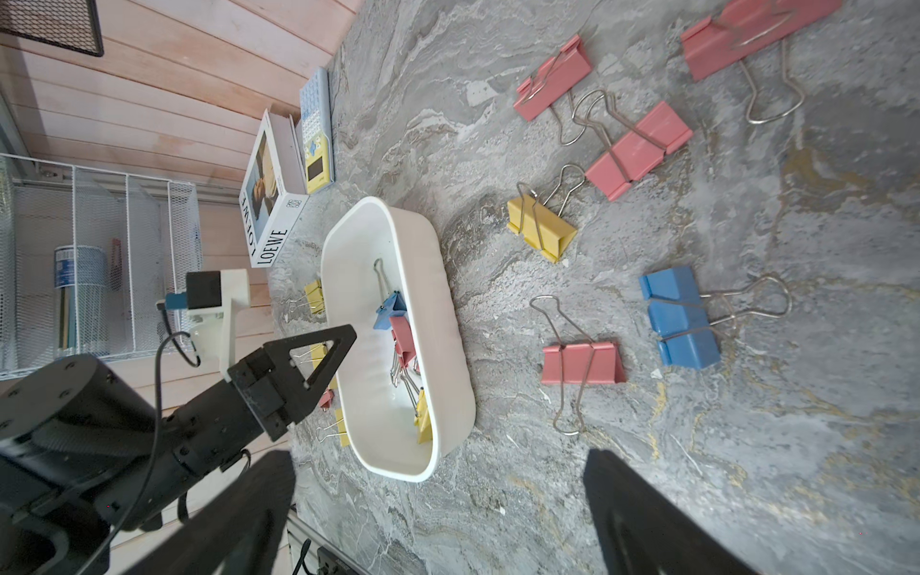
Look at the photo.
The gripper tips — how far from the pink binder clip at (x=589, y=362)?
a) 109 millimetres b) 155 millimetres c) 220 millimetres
b)

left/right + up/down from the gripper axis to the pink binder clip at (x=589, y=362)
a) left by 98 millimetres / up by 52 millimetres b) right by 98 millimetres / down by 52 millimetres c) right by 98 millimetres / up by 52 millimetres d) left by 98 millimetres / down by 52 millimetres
b)

